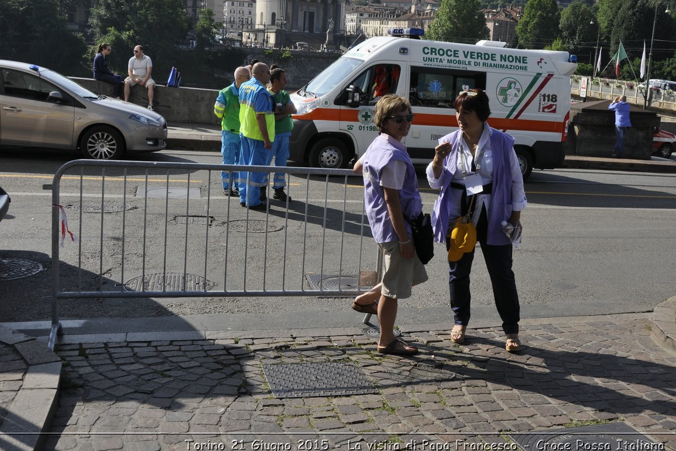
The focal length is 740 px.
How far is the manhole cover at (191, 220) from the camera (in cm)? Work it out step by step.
Opposite edges: (173, 218), (214, 221)
Real size ≈ 38.4 cm
Size in the image = √((214 - 173)² + (221 - 218)²) = 41 px
Distance from the camera = focal length · real size / size in the image = 740 · 38.4 / 41 = 693.1 cm
